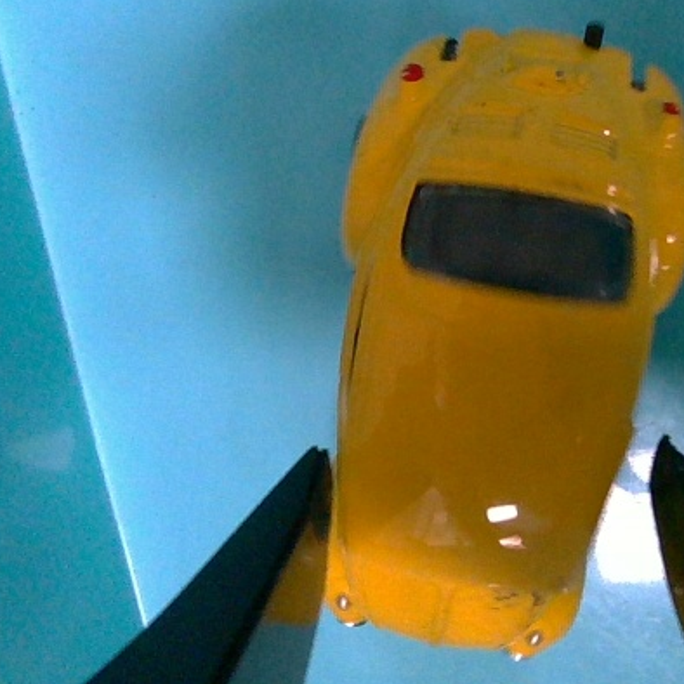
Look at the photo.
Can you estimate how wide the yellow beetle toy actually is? 3.7 cm.
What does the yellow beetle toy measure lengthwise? 9.0 cm.
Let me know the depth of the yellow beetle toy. 8.1 cm.
